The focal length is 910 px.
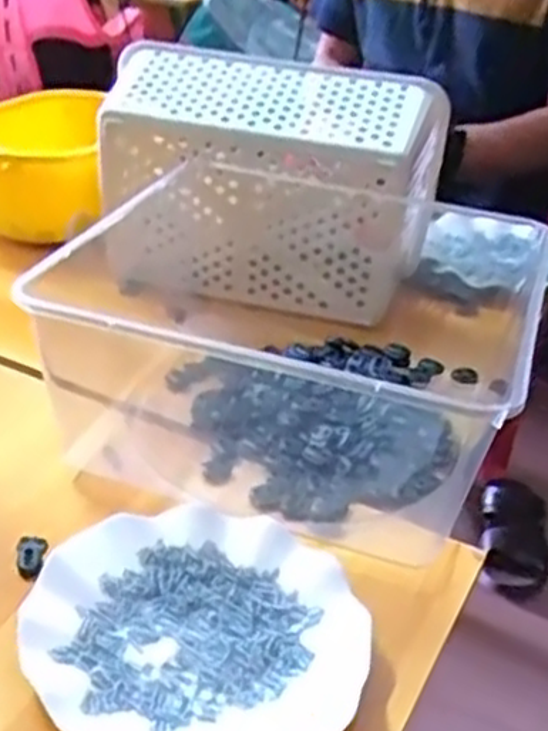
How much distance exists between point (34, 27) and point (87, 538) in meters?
1.567

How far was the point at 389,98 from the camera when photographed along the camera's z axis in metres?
0.790

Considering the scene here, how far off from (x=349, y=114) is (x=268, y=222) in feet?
0.365

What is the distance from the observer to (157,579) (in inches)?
20.55

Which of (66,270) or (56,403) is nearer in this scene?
(56,403)

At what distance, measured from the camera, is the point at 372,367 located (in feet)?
2.487

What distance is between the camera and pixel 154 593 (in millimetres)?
515

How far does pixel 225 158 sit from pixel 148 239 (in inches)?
4.52

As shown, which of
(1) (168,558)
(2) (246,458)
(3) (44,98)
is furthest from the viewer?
(3) (44,98)

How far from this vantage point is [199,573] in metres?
0.529

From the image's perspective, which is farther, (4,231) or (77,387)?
(4,231)

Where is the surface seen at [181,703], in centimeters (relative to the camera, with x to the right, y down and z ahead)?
(-4.8, 17.4, 45.5)

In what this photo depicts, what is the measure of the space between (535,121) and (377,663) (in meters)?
1.043

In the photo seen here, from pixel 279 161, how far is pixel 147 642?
42.7 cm

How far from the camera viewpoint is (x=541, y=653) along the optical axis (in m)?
1.218

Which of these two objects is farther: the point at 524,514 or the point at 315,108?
the point at 524,514

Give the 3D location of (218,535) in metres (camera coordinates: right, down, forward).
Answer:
(-0.034, 0.104, 0.549)

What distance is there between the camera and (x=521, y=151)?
1.398 m

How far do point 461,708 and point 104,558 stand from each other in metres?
0.731

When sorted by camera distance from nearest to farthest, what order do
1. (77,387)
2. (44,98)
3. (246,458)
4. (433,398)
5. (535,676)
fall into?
(433,398)
(246,458)
(77,387)
(44,98)
(535,676)

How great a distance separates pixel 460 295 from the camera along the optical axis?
0.944 m

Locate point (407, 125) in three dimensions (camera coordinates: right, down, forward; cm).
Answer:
(10.7, -19.2, 75.8)

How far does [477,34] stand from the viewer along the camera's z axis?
4.497 feet
